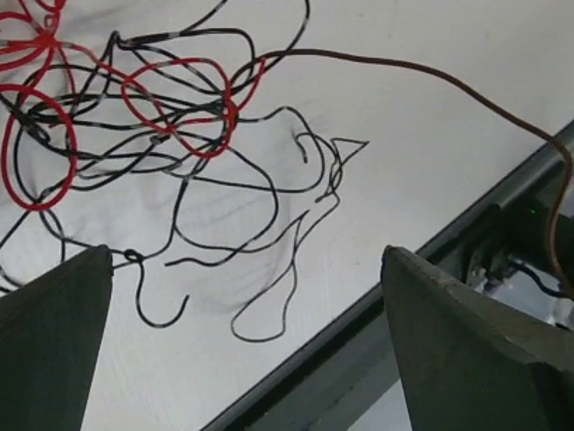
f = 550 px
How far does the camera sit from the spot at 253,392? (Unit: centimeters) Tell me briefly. In this image, the depth of the spot at 253,392 is roughly 38.0 cm.
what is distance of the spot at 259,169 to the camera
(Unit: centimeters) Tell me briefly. The distance between the lens and the spot at 259,169 is 27.8 cm.
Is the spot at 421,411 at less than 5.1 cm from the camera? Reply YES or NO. NO
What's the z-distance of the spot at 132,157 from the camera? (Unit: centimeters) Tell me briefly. The spot at 132,157 appears at a camera distance of 21.9 cm.
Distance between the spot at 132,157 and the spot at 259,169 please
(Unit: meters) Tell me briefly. Measured in 3D, the distance from the spot at 132,157 to the spot at 259,169 is 0.077 m.
